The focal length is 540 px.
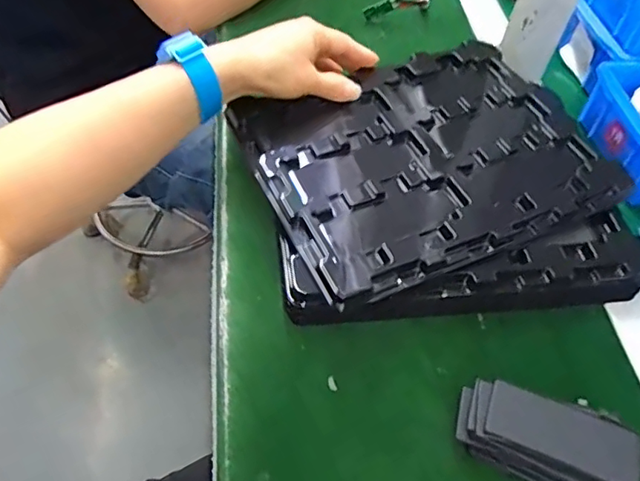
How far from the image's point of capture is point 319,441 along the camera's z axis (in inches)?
13.69

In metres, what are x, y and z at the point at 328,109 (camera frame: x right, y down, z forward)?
(0.008, -0.117, 0.483)

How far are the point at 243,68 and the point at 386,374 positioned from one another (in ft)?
0.822

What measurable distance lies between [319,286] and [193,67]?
7.28 inches

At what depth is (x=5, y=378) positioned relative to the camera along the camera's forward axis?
1139 millimetres

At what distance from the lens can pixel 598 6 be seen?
561 mm

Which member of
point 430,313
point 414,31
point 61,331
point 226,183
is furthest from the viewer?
point 61,331

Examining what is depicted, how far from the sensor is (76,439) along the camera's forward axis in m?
1.167

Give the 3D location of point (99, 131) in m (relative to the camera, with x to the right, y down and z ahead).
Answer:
(-0.151, -0.074, 0.367)

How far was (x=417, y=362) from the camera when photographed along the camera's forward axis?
0.383 m

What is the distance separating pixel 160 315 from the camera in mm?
1232

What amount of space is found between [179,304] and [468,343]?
94.7cm

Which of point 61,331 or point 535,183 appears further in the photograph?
point 61,331

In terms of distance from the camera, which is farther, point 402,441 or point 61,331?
point 61,331

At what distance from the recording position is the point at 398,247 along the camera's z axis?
38.4cm

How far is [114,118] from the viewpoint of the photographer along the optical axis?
0.374 m

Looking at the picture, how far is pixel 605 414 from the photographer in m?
0.342

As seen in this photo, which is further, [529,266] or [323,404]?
[529,266]

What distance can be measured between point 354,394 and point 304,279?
85mm

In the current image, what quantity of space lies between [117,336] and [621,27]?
1102mm

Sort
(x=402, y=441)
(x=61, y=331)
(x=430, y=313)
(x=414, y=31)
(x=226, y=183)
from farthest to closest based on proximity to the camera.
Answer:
(x=61, y=331) → (x=414, y=31) → (x=226, y=183) → (x=430, y=313) → (x=402, y=441)

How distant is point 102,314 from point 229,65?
0.955 meters

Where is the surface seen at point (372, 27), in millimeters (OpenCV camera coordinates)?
(62, -254, 647)
